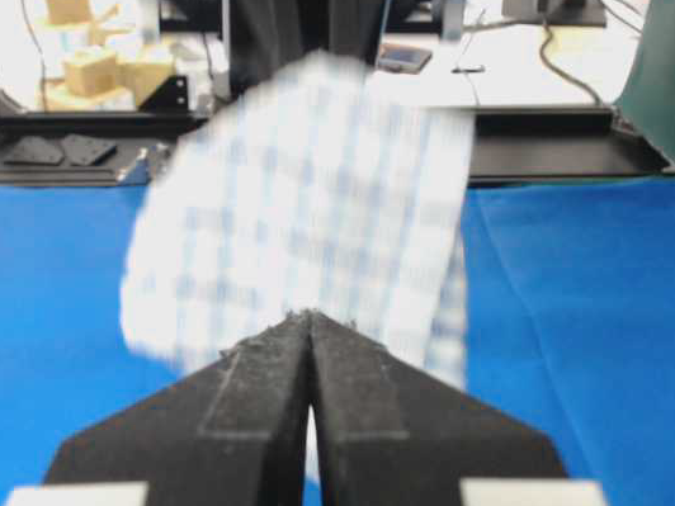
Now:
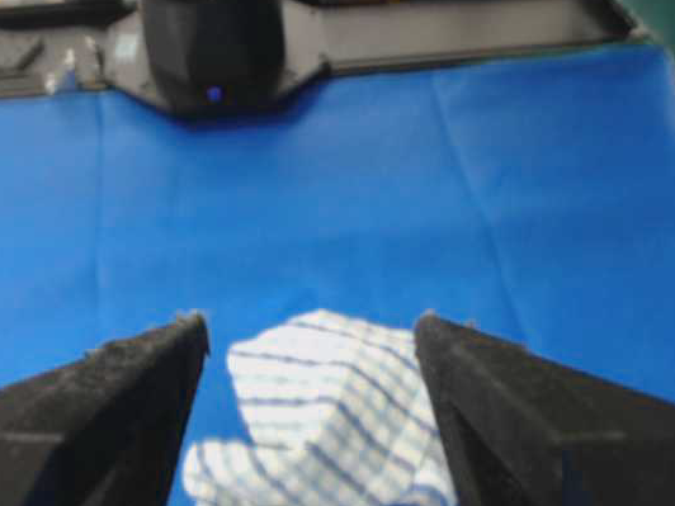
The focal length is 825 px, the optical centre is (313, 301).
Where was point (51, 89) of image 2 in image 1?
[122, 181]
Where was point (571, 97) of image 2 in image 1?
[609, 218]
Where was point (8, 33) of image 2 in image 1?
[86, 139]
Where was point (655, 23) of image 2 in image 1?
out of view
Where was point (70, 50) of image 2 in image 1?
[143, 149]
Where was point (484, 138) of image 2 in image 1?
[526, 247]
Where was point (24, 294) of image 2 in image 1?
[83, 349]
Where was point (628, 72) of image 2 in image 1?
[663, 202]
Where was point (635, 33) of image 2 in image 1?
[667, 171]
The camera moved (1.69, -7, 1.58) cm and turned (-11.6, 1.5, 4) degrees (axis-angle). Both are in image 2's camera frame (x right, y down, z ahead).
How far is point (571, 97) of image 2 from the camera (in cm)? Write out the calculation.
Match in image 1: (609, 218)
Lens distortion: small
Corrected for the turn = (609, 218) rotated by (11.6, -1.5, -4) degrees = (585, 24)
Shift in y = 24 - 97 = -73 px
Pixels from centre = 24 - 301 = -277 px
Depth = (focal length × move down - pixels from centre × move ahead) / shift = (825 × (-7) - (-277) × 1.58) / (-73) = (-5775 - (-437.66)) / (-73) = -5337.34 / (-73) = 73.1 cm
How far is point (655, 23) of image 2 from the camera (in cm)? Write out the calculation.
Match in image 1: out of view, so can't triangulate
Estimated depth ≈ 81.6 cm
